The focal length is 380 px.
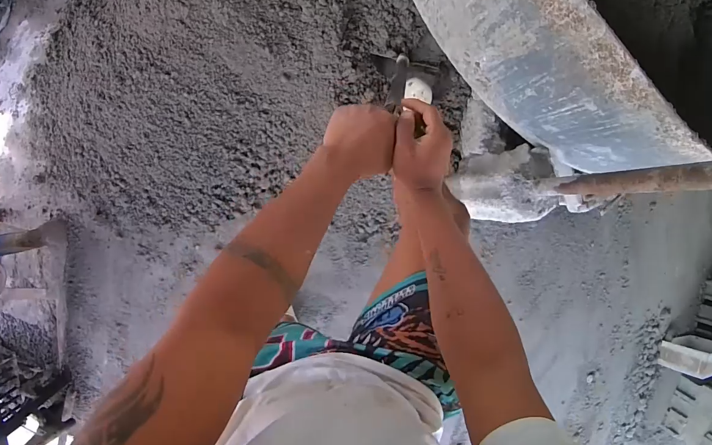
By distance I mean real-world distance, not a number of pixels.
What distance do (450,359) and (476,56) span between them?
0.730m

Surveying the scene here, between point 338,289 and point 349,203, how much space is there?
35.8 cm

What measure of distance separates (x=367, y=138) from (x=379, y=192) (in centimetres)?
92.8

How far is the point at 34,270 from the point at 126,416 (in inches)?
70.60

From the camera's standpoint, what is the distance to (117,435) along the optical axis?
7.36 inches

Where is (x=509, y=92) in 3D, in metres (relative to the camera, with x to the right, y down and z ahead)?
(0.391, -0.309, 0.841)

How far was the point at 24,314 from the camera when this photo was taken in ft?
4.405

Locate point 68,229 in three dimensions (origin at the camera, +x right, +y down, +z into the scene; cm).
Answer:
(-126.5, 4.9, 133.0)

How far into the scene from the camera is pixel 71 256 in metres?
1.355

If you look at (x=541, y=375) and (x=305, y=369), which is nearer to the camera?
(x=305, y=369)

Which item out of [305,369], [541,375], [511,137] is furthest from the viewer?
[541,375]

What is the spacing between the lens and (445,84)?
3.846ft

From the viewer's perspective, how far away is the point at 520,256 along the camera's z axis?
5.494 ft

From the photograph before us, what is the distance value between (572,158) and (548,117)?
198 mm

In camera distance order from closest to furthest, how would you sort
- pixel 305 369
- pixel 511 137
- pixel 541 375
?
1. pixel 305 369
2. pixel 511 137
3. pixel 541 375

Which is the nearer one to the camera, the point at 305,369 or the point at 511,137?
the point at 305,369

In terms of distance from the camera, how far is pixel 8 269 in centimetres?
132.9

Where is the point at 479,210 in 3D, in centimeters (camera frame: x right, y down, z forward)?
(40.2, -3.5, 118.2)

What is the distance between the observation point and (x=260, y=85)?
3.920 feet

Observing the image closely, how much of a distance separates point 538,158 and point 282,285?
2.889ft

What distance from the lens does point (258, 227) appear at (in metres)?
0.382

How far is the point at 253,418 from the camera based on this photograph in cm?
41.6
